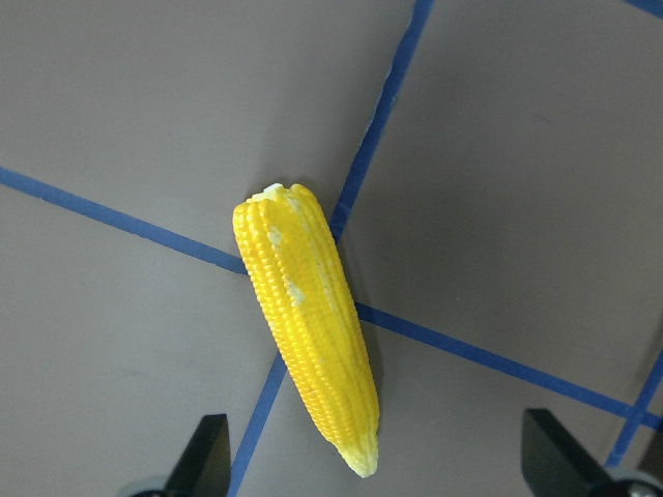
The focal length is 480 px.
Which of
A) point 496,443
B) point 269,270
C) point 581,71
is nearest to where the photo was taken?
point 269,270

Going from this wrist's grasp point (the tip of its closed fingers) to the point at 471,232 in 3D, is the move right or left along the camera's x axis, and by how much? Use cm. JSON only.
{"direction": "right", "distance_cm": 7.5}

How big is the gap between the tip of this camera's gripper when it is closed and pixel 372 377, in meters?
0.155

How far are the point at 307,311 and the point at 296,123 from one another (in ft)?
0.368

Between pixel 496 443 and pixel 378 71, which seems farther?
pixel 496 443

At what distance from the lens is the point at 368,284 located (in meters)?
0.308

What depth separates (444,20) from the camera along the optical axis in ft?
0.929

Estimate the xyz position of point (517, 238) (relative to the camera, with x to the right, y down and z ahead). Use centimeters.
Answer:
(11.7, -0.6, 31.0)

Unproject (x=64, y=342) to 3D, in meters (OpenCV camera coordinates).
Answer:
(-0.175, 0.061, 0.308)

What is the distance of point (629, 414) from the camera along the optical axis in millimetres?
334

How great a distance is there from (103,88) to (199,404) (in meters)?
0.207

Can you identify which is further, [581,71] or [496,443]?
[496,443]

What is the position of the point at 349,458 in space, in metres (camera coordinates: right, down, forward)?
(0.009, 0.136, 0.308)

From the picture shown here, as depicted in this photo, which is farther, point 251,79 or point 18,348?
point 18,348

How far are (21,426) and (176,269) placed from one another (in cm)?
15.4

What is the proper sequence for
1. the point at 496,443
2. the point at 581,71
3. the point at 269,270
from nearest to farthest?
the point at 269,270 → the point at 581,71 → the point at 496,443

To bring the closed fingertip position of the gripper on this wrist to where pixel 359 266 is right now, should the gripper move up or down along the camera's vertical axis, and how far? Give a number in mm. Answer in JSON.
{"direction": "up", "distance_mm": 46}

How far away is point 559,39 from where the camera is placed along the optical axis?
0.289 m

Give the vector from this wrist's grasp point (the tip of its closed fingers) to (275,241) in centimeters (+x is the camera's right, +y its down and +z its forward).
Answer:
(-4.5, -6.2, 10.2)

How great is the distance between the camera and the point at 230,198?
29.3 centimetres

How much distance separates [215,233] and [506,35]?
21.3 centimetres

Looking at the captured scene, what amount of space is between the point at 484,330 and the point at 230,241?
0.176 meters

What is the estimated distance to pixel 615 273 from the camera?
0.318 metres

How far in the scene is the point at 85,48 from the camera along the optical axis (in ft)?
0.907

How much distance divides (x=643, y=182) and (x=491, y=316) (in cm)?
13.0

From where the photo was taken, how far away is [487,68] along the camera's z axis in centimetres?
28.9

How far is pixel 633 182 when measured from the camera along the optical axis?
30.8 centimetres
